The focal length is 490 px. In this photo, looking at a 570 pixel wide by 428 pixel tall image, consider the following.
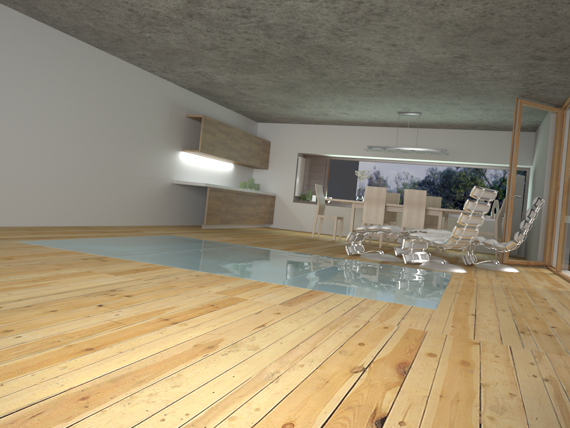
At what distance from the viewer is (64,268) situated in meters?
3.28

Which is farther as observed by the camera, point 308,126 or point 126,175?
point 308,126

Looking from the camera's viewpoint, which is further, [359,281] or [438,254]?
[438,254]

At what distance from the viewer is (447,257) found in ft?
25.2

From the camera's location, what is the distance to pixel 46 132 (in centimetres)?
610

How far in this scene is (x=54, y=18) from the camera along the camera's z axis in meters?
5.70

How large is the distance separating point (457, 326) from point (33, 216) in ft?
17.2

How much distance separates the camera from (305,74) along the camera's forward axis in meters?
7.06

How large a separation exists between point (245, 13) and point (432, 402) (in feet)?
14.2

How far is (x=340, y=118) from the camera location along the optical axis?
10193 mm

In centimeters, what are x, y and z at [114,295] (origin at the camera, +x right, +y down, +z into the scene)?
(-91, 51, 263)

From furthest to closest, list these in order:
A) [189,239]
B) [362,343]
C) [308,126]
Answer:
[308,126] > [189,239] > [362,343]

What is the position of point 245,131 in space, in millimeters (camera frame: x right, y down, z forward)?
(-902, -1539, 11187)

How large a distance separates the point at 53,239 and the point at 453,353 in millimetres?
4119

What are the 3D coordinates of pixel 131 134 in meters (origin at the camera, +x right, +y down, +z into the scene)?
(-2.36, -0.99, 7.57)

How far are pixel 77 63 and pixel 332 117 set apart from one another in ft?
17.3

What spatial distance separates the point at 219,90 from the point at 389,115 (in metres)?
3.23

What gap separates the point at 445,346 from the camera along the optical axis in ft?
7.32

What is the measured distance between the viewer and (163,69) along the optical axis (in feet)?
24.8

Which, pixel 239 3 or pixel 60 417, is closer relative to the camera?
pixel 60 417

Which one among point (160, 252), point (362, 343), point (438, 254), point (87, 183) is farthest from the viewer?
point (438, 254)

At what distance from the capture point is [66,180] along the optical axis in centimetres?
647

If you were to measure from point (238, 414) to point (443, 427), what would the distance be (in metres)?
0.57
